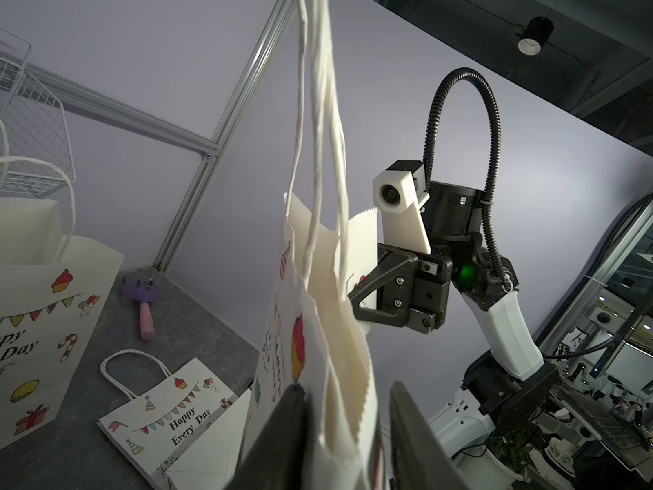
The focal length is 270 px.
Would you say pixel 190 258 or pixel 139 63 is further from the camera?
pixel 190 258

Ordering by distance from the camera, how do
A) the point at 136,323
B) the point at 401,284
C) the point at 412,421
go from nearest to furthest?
1. the point at 412,421
2. the point at 401,284
3. the point at 136,323

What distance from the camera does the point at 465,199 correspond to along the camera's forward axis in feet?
0.904

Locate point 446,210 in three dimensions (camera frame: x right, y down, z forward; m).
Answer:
(0.125, -0.033, 0.279)

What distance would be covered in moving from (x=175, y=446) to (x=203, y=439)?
0.144ft

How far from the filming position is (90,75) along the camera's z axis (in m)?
0.496

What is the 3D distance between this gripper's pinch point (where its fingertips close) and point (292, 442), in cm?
3.0

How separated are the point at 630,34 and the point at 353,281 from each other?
245.6cm

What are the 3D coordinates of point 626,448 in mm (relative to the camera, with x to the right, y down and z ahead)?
(614, 391, 533)

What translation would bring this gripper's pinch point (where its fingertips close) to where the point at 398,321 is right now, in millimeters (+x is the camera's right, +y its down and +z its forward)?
(58, 12, 140)

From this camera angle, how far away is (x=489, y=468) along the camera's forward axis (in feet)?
2.281

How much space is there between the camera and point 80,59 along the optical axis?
0.472 meters

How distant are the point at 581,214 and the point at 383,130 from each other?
525 mm

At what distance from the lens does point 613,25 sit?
4.917ft

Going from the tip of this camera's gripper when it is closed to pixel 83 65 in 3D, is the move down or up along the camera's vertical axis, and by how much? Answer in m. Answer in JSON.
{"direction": "up", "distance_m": 0.332}

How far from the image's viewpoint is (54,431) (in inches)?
16.47

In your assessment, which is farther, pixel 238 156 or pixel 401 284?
pixel 238 156

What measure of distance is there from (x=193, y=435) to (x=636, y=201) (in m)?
1.051

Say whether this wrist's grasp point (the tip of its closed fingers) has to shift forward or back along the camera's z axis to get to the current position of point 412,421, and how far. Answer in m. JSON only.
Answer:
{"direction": "back", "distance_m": 0.022}

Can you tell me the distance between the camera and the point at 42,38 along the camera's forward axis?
1.387 ft

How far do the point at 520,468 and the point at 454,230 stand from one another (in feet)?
2.668

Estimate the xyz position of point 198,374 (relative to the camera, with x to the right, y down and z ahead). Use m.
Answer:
(-0.275, 0.263, 0.616)

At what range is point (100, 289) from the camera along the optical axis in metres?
0.375

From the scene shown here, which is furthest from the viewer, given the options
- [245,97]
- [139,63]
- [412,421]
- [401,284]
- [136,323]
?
[245,97]

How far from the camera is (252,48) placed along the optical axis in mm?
769

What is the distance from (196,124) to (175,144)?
77 mm
